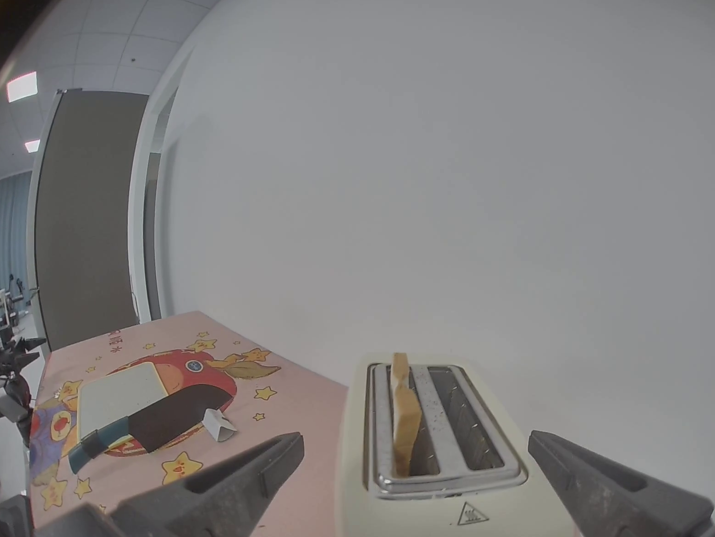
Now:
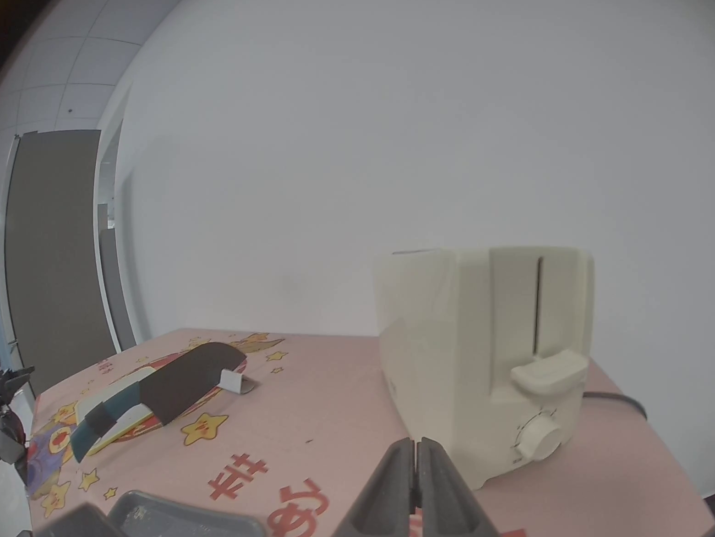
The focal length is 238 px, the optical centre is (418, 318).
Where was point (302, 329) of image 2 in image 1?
[299, 361]
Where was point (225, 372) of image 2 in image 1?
[208, 413]
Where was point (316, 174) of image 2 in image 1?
[333, 208]
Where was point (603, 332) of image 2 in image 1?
hidden
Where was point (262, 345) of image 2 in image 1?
[257, 370]
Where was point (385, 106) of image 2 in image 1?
[422, 142]
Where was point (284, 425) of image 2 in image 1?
hidden
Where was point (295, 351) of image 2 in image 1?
[284, 393]
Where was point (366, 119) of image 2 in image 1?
[397, 154]
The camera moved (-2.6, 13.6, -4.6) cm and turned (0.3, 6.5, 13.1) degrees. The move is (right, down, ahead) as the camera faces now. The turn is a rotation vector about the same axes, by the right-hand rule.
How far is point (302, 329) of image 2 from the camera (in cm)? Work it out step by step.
In image 1: (299, 361)
Lens distortion: too large to triangulate
Depth: about 50.4 cm
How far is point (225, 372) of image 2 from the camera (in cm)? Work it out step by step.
In image 1: (208, 413)
Lens distortion: too large to triangulate
Depth: about 28.0 cm
